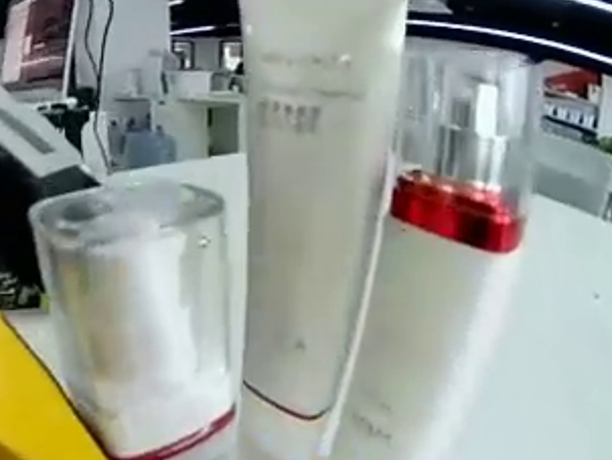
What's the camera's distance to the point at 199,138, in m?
About 3.790 metres from the camera.
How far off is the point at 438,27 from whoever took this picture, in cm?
Somewhere near 557.4 centimetres.
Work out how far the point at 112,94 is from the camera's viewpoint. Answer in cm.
It's roughly 397.6 centimetres from the lens.
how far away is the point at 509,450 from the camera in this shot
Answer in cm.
18.7 centimetres from the camera.
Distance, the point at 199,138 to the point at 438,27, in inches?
I get 162.2 inches.
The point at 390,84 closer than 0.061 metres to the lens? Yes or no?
No
